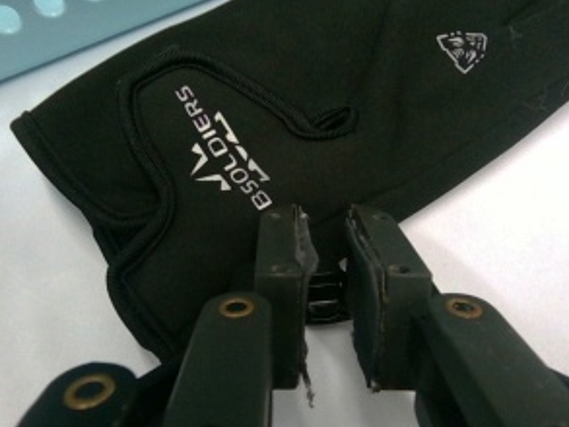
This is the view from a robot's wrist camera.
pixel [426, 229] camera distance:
10 cm
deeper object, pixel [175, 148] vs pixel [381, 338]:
pixel [175, 148]
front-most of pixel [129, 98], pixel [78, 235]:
pixel [129, 98]
